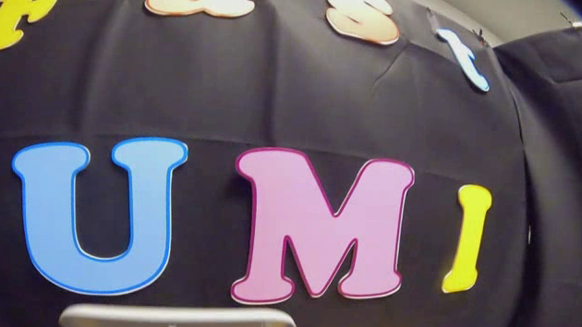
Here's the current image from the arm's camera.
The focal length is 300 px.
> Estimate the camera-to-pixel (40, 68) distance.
41.1 centimetres
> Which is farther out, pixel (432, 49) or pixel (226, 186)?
pixel (432, 49)
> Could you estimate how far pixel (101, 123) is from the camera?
43.9 centimetres
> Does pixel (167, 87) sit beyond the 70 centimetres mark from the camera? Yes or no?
no
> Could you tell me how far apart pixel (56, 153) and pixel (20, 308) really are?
37.8 centimetres
